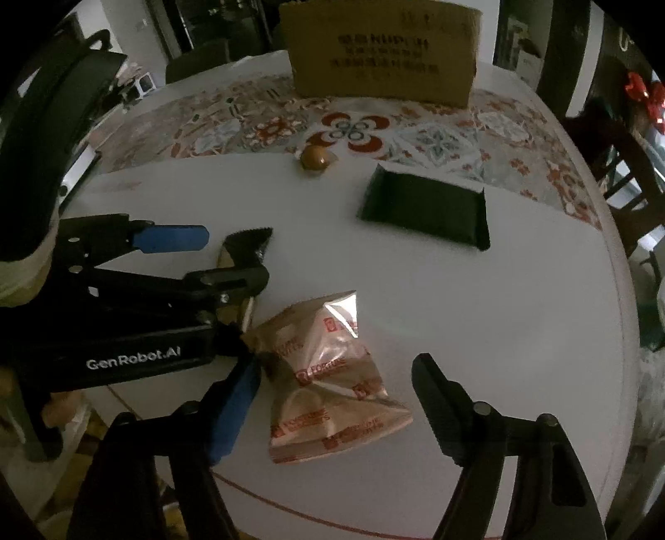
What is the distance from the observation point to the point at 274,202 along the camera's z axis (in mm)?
191

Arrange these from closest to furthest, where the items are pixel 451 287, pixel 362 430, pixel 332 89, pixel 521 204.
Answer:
pixel 362 430 < pixel 451 287 < pixel 521 204 < pixel 332 89

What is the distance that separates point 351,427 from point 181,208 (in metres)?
0.235

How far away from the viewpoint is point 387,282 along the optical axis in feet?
0.497

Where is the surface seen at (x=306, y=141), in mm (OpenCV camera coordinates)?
(-31, -146, 227)

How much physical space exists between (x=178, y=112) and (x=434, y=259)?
571mm

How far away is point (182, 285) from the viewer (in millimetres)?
91

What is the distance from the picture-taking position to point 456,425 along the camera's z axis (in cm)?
6.8

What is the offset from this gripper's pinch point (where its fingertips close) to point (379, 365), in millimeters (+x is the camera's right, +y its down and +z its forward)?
(22, 6, 2)

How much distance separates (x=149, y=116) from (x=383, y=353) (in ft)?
2.596

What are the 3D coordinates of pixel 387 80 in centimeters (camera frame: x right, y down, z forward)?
(6.2, -25.3, 23.6)

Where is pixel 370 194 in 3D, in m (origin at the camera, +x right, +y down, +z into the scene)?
(0.024, -0.064, 0.170)

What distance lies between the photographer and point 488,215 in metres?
0.166

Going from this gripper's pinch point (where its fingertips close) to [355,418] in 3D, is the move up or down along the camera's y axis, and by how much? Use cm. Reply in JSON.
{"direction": "down", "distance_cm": 1.9}

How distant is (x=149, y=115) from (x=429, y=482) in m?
0.877

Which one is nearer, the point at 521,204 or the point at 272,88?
the point at 521,204

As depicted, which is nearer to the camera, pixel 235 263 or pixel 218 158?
pixel 235 263

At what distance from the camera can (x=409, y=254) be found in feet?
0.519

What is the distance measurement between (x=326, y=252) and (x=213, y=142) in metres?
0.238

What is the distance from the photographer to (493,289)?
141 mm

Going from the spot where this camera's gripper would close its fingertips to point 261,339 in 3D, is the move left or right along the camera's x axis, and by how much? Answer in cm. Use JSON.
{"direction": "left", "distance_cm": 3.7}

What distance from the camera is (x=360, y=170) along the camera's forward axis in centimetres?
19.7

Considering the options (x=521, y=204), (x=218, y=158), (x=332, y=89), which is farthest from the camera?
(x=332, y=89)

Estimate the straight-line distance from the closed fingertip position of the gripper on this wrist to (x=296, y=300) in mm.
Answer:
44

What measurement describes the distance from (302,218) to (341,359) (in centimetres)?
11.1

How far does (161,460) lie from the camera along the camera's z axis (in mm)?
112

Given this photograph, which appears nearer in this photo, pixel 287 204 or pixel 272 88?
pixel 287 204
